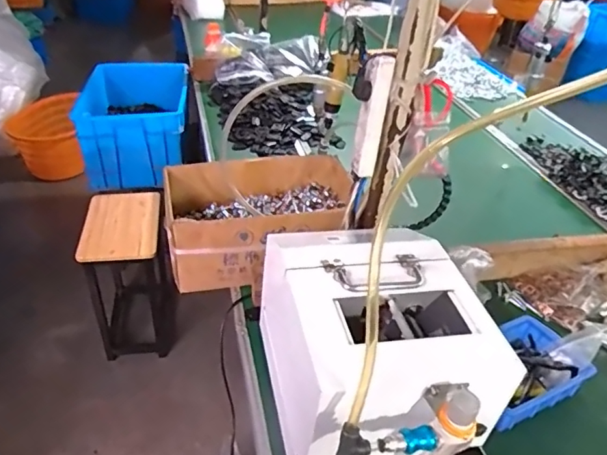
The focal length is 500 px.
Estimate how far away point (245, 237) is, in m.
0.952
